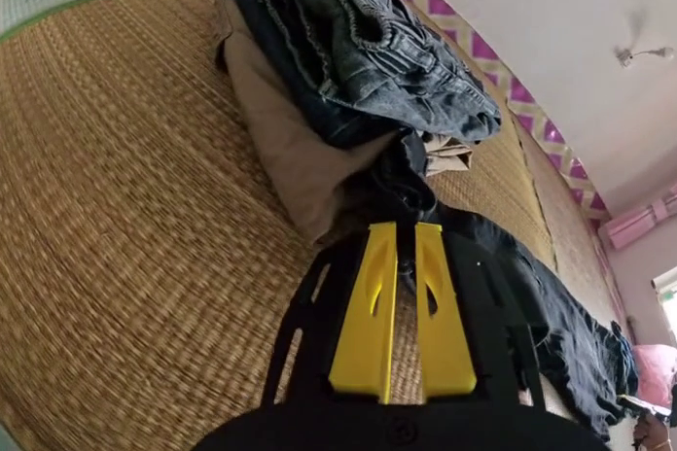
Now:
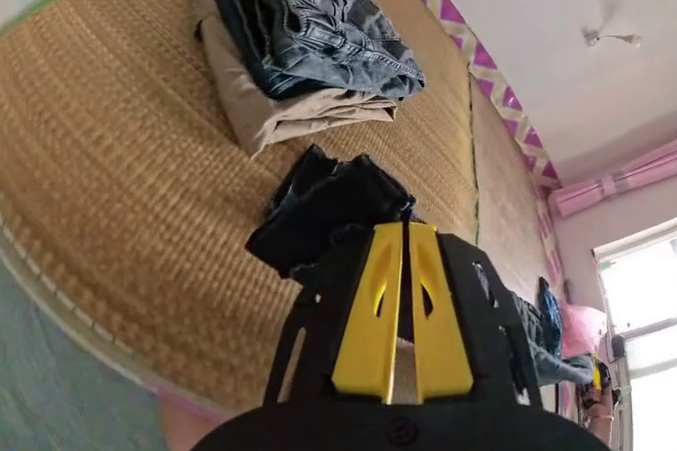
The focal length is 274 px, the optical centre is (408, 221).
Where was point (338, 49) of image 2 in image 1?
[428, 73]
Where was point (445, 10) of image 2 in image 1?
[477, 47]
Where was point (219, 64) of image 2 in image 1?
[252, 100]
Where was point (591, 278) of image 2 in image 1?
[654, 311]
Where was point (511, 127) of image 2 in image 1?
[555, 162]
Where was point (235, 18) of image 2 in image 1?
[273, 35]
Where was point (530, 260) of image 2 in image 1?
[601, 303]
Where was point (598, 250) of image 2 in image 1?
[658, 280]
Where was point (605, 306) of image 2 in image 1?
[672, 340]
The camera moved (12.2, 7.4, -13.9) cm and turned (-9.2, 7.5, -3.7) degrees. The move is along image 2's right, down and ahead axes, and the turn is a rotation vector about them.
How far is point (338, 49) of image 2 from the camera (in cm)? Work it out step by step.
Same point in image 1: (428, 73)
Lens distortion: too large to triangulate
Depth ≈ 42.3 cm
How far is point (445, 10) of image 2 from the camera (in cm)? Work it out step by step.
Same point in image 1: (477, 47)
Lens distortion: too large to triangulate
Depth ≈ 204.3 cm
